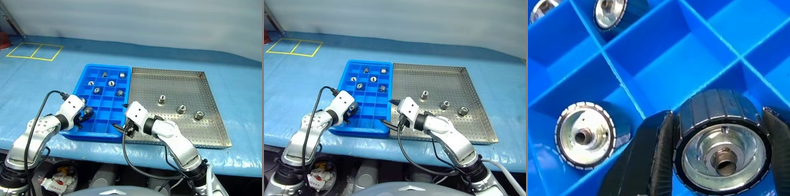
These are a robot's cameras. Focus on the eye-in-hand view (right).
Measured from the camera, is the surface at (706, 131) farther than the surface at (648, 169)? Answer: Yes
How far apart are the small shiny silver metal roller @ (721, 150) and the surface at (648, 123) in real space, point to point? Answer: Around 1.1 inches
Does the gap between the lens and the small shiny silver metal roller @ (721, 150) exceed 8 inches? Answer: No
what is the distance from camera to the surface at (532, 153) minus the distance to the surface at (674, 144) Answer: Around 1.2 inches
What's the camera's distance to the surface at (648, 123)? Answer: Around 3.7 inches
